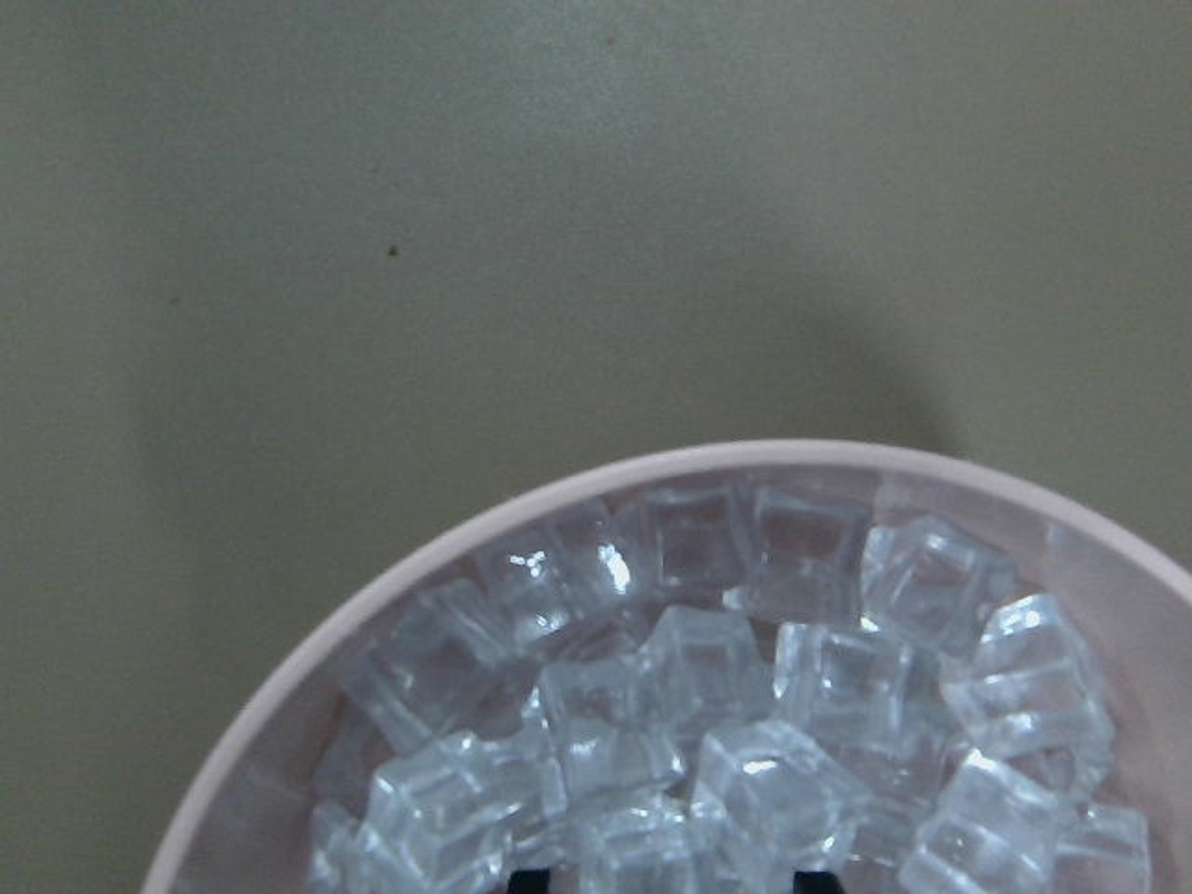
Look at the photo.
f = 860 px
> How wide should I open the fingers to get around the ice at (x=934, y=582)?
~2.6 cm.
